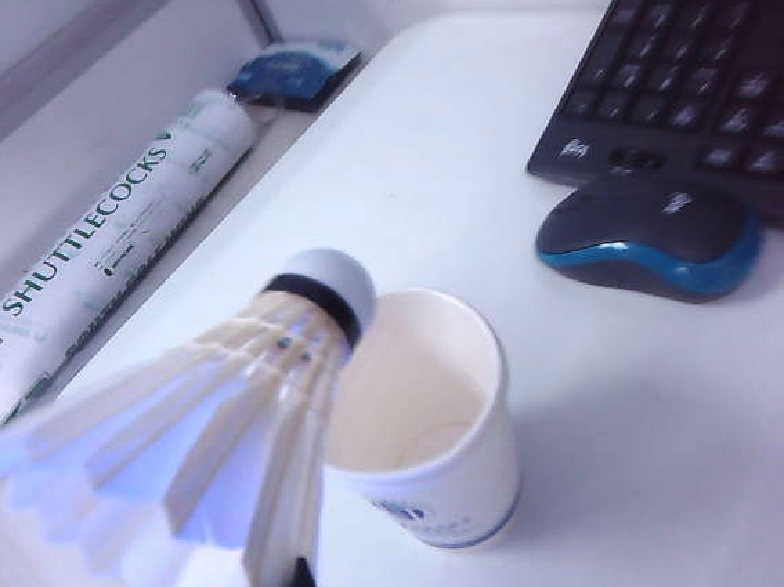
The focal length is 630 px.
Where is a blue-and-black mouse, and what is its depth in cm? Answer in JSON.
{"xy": [653, 242], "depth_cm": 26.7}
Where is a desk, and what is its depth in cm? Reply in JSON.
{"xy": [620, 449], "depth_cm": 25.1}
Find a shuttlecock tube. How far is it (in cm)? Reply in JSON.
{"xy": [85, 278], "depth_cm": 49.7}
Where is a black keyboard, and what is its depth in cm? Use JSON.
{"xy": [687, 90], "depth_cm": 31.5}
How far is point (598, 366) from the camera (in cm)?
27.7
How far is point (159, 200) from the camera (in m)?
0.530
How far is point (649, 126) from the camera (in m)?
0.321
